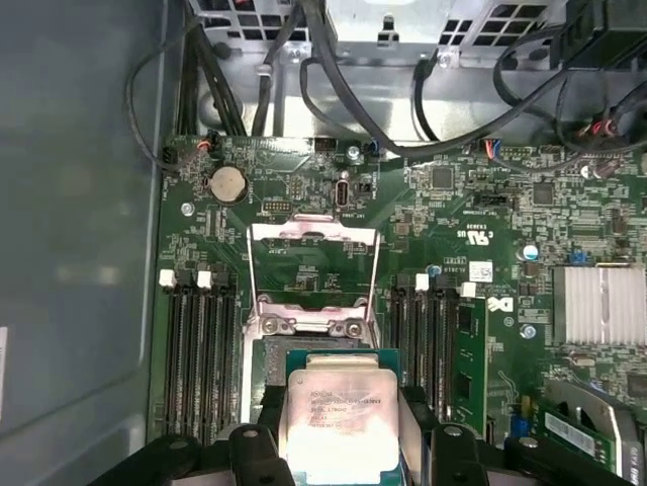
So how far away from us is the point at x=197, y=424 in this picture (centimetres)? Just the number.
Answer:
21.9
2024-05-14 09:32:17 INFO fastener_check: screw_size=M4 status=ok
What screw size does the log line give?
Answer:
The log line gives a screw size of M4.
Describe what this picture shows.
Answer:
A gripper holds a silver-topped processor above a green circuit board inside a metal computer case, with an open socket frame, memory slots and black cables around it.
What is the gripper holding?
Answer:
The gripper is holding a computer processor with a silver metal top.
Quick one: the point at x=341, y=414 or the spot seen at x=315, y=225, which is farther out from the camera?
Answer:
spot seen at x=315, y=225
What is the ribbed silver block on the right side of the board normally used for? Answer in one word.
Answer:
Cooling
